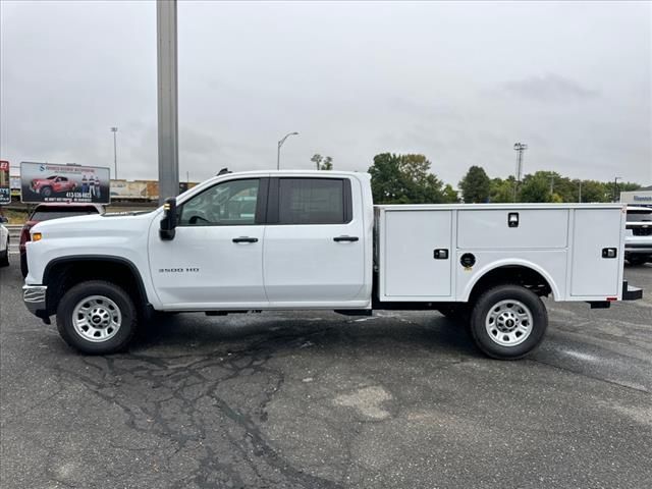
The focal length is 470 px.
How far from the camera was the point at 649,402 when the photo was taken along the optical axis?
412cm

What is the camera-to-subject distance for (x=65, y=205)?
34.7ft

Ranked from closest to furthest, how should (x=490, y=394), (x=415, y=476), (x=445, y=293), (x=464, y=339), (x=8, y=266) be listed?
(x=415, y=476) → (x=490, y=394) → (x=445, y=293) → (x=464, y=339) → (x=8, y=266)

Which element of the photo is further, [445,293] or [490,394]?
[445,293]

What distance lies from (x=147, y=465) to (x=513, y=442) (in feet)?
8.38

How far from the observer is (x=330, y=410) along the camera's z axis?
12.9 ft

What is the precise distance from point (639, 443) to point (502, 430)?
939 millimetres

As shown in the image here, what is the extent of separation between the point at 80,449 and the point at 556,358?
470 centimetres

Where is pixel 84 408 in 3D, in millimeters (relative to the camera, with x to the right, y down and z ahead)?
(-2025, 1368, 3973)

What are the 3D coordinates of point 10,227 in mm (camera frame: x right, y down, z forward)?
(-19522, -1041, 29391)

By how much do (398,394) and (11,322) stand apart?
5694 millimetres

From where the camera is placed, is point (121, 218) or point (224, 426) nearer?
point (224, 426)

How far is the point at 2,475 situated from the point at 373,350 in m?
3.59

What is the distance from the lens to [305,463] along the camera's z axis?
3143 mm

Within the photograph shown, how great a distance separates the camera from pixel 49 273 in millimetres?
5086

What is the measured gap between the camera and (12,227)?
29.7 m

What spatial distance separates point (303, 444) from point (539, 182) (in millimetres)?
77046

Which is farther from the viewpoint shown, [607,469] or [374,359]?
[374,359]

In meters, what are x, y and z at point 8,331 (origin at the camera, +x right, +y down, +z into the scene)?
(-4.18, 1.15, 6.26)

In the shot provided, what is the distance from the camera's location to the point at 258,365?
496 centimetres

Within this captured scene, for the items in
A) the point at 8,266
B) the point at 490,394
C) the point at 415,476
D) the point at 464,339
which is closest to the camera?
the point at 415,476

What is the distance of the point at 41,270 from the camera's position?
5066 mm

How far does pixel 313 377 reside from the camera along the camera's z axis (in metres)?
4.64
